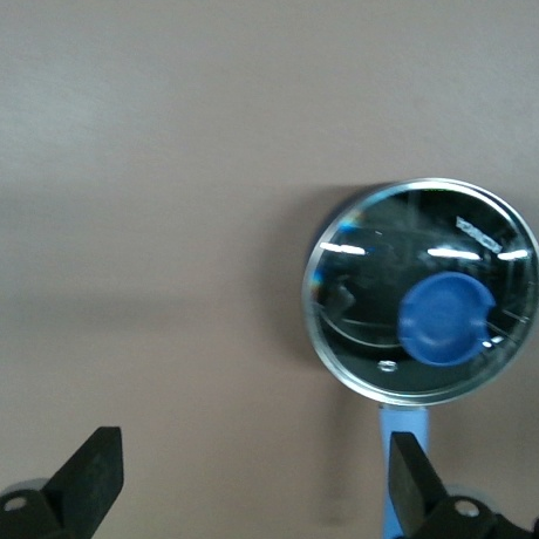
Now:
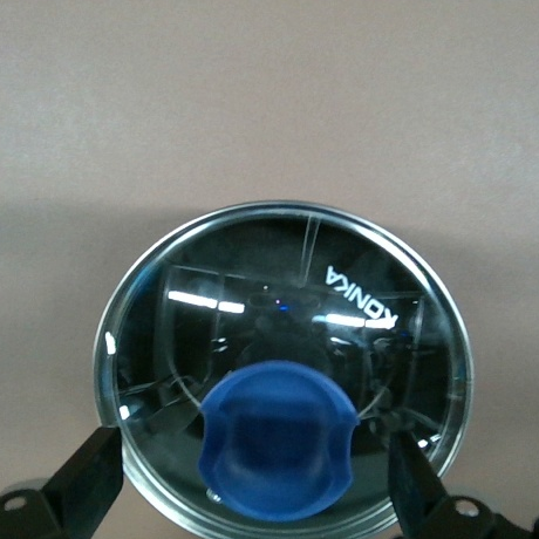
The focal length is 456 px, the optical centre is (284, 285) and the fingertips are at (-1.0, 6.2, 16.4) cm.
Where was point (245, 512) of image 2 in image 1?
[429, 360]
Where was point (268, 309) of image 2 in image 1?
[424, 246]
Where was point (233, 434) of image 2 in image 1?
[420, 319]
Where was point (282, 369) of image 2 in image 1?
[449, 276]
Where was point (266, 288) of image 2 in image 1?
[421, 233]
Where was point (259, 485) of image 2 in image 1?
[435, 346]
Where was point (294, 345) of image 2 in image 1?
[443, 266]
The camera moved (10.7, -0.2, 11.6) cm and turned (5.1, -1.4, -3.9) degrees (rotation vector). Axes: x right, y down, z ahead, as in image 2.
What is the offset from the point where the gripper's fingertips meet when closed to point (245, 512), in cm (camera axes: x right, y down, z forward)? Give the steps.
Match in image 1: (429, 360)
Lens distortion: small
Without the rotation = (429, 360) rotated by (-5.1, 1.4, 3.9) degrees = (437, 414)
Shift in x = 437 - 245 = 192 px
Pixels from centre = 437 - 284 = 153 px
Depth = (focal length * move right - pixels from centre * move ahead) / shift = (456 * 10.7 - 153 * 11.6) / 192 = (4879.2 - 1774.8) / 192 = 3104.4 / 192 = 16.2 cm
Right of the camera = (x - centre x) * depth / focal length = (245 - 284) * 16.2 / 456 = -1.4 cm
Down from the camera = (y - centre y) * depth / focal length = (512 - 285) * 16.2 / 456 = 8.1 cm
From the fingertips = (right, down, depth) - fingertips = (-1.4, 8.1, 16.2) - (-1.0, 6.2, 16.4) = (-0.4, 1.9, -0.2) cm
Between the fingers? no
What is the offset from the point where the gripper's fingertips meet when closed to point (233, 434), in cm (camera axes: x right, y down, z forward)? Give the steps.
Match in image 1: (420, 319)
Lens distortion: small
Without the rotation = (420, 319) rotated by (-5.1, 1.4, 3.9) degrees = (430, 370)
Shift in x = 430 - 233 = 197 px
Pixels from centre = 430 - 284 = 146 px
Depth = (focal length * move right - pixels from centre * move ahead) / shift = (456 * 10.7 - 146 * 11.6) / 197 = (4879.2 - 1693.6) / 197 = 3185.6 / 197 = 16.2 cm
Right of the camera = (x - centre x) * depth / focal length = (233 - 284) * 16.2 / 456 = -1.8 cm
Down from the camera = (y - centre y) * depth / focal length = (434 - 285) * 16.2 / 456 = 5.3 cm
From the fingertips = (right, down, depth) - fingertips = (-1.8, 5.3, 16.2) - (-1.0, 6.2, 16.4) = (-0.8, -0.9, -0.2) cm
Between the fingers? yes
